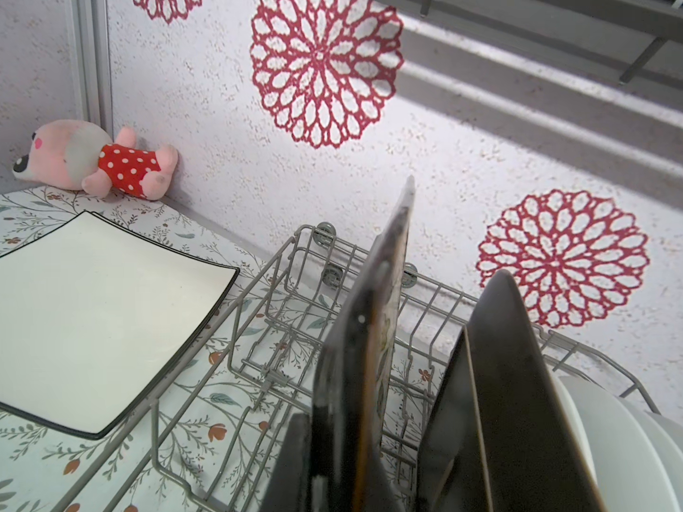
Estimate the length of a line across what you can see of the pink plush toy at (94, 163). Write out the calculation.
True span: about 10.1 cm
Edges: (88, 193), (102, 130)
Span in the image = sqrt((102 - 88)^2 + (193 - 130)^2) = 65 px
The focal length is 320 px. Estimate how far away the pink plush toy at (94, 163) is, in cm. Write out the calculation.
Distance from the camera = focal length * true span / span in the image = 320 * 10.1 / 65 = 49.7 cm
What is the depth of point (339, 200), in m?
0.463
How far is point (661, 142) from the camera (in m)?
0.307
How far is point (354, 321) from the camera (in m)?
0.083
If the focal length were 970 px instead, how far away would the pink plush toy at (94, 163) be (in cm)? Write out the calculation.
Distance from the camera = focal length * true span / span in the image = 970 * 10.1 / 65 = 150.7 cm
